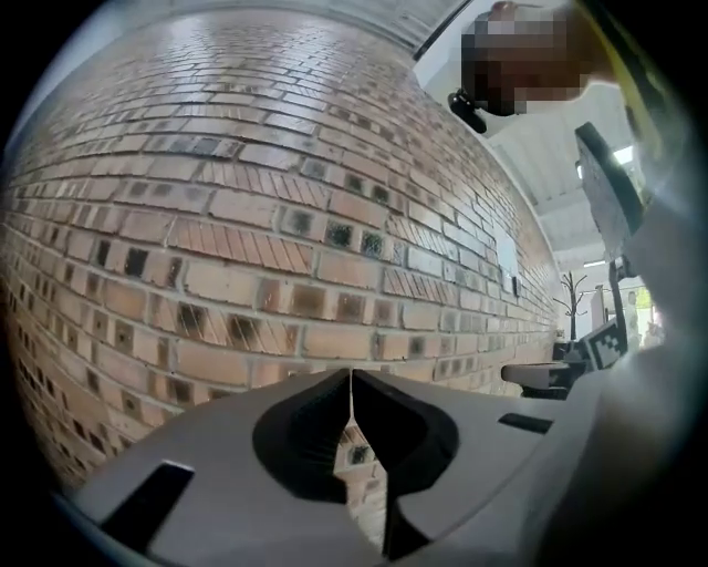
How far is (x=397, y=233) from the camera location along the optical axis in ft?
1.101

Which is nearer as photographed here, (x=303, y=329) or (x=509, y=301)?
(x=303, y=329)

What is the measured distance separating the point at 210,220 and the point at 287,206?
0.407ft

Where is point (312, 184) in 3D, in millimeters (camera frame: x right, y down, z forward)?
(-76, -181, 273)

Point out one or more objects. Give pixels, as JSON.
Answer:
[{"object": "coat rack", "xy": [574, 292]}]

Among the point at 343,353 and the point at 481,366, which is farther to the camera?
the point at 481,366

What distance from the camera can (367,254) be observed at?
0.985ft

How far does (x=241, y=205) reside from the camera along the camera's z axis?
0.728 ft

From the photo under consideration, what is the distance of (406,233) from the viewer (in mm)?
345

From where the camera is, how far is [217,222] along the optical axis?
20.5 cm

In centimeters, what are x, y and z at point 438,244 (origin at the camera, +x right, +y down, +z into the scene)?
(21.0, -9.9, 38.6)

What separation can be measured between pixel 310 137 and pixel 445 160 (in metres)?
0.490

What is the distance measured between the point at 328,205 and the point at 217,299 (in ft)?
0.767

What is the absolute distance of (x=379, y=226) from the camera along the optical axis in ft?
1.046

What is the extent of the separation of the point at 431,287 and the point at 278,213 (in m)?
0.341

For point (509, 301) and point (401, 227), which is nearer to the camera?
point (401, 227)

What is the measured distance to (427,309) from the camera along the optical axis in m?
0.344

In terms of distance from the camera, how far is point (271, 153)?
0.814ft
